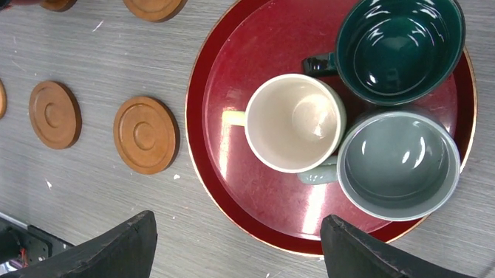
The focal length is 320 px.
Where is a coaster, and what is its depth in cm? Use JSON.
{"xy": [145, 124], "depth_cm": 44.6}
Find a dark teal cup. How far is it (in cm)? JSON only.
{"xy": [394, 57], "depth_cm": 30.5}
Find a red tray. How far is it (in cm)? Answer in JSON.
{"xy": [270, 32], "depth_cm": 35.5}
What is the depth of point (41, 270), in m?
0.080
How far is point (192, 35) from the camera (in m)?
0.395
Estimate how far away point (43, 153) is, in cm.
55.7
